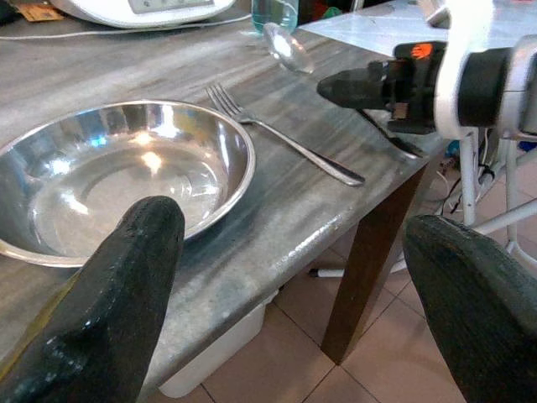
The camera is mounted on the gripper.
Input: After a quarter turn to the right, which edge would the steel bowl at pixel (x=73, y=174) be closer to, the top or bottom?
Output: top
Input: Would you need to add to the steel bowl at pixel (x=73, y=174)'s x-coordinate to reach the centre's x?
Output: yes
